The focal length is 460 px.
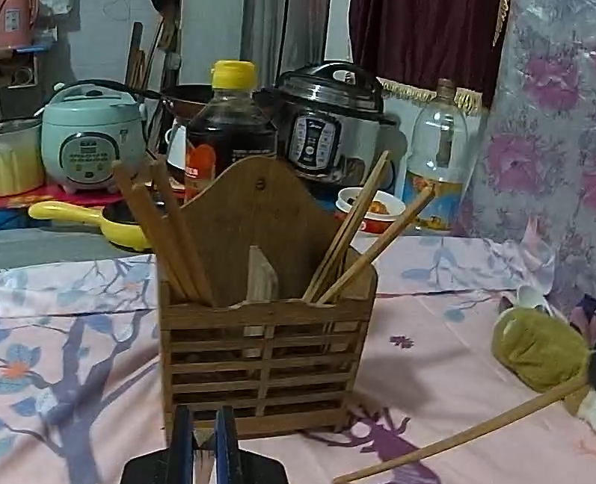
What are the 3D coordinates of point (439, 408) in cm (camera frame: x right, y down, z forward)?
(13.2, 14.3, 38.2)

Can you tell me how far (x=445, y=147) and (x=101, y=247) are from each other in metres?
0.61

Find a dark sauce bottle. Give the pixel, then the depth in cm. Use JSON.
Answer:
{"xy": [230, 125], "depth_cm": 34.5}

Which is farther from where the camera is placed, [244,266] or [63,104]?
[63,104]

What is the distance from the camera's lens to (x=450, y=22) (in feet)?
2.72

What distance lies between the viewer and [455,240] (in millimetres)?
740

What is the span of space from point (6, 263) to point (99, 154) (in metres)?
0.32

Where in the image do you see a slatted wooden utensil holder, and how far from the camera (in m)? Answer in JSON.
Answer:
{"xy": [266, 353], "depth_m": 0.301}

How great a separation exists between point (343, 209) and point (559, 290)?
39.3 centimetres

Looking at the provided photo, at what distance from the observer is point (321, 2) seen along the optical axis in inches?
87.37

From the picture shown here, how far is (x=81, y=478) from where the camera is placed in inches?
9.94

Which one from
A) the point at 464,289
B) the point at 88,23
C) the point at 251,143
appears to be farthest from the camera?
the point at 88,23

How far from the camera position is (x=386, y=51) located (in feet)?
3.49

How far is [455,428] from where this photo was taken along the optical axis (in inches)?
14.13

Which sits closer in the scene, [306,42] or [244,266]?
[244,266]

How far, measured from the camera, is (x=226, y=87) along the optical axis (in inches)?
13.73

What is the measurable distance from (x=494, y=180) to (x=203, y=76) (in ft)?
5.82

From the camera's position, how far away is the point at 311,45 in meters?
2.30

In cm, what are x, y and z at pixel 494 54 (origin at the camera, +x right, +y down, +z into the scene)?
(35.8, -33.5, 71.4)
